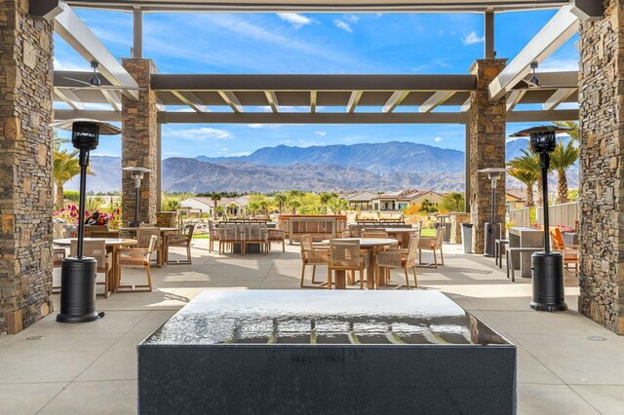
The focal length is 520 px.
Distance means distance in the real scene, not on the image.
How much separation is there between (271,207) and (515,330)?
2843cm

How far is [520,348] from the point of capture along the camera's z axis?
4312 mm

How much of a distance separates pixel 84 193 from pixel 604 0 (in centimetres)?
574

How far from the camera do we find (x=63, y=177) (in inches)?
859

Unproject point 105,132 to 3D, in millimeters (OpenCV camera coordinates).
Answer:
(-2362, -855, 5930)

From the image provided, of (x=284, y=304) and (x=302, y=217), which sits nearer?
(x=284, y=304)

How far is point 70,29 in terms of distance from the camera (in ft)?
24.0

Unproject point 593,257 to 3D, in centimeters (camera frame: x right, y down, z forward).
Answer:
(292, 52, 538)

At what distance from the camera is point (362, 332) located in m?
1.86

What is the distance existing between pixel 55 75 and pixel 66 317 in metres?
7.65

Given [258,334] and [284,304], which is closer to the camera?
[258,334]

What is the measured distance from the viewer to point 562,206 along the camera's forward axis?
585 inches

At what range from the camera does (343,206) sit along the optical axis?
32844 millimetres

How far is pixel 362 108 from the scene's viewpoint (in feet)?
57.2

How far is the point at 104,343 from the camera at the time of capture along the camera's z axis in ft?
14.7

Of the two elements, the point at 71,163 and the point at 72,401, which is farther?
the point at 71,163

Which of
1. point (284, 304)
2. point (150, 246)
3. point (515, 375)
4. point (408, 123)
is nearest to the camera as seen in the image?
point (515, 375)

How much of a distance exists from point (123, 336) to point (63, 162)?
1901 centimetres

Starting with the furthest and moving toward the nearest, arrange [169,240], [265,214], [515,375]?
[265,214] → [169,240] → [515,375]

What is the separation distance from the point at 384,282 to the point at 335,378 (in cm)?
591

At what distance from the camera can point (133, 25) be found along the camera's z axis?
39.9ft

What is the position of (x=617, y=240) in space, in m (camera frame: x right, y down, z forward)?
(2.85, 0.30, 4.83)

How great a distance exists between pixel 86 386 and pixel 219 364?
7.23ft
